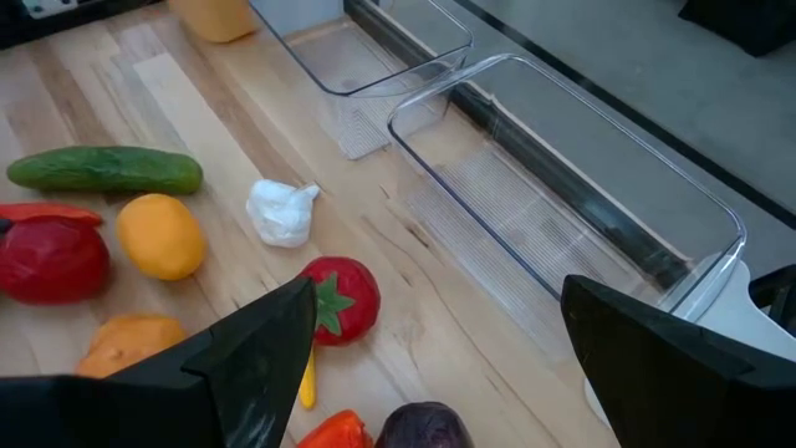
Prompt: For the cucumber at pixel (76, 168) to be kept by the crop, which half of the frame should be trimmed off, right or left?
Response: right

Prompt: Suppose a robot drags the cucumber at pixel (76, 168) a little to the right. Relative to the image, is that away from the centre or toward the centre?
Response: toward the centre

